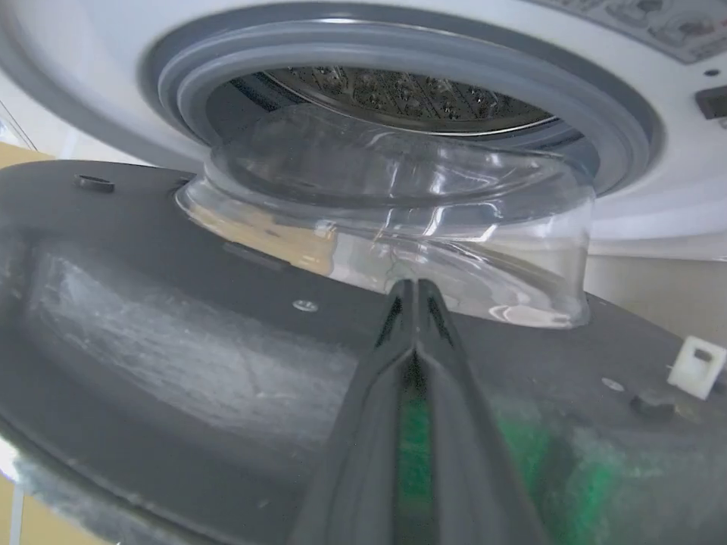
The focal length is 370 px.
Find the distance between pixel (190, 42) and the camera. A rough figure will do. 18 cm
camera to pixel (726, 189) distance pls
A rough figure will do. 22 cm
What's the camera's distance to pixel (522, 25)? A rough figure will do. 12 cm
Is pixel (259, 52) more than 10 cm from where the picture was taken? yes
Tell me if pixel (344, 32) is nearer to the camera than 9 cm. no
